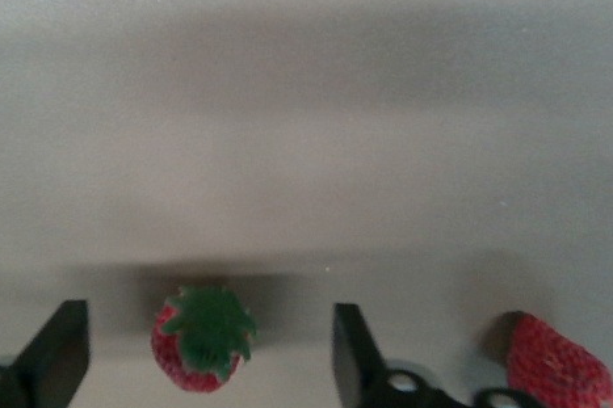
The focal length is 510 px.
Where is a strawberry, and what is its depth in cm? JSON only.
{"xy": [202, 331], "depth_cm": 15.2}
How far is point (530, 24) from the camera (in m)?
0.151
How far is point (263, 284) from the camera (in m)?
0.174
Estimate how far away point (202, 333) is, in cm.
15.1
